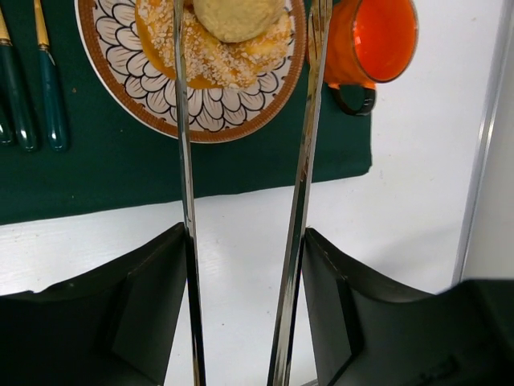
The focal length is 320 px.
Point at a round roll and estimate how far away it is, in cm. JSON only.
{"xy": [239, 14], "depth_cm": 21.1}
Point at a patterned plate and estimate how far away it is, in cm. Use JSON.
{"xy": [201, 121], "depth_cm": 30.9}
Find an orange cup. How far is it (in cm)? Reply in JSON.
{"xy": [381, 36], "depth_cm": 33.6}
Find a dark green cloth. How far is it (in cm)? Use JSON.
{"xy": [121, 169], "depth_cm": 30.2}
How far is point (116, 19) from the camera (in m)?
0.26
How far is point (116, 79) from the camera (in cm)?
26.0
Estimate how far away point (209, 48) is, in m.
0.23
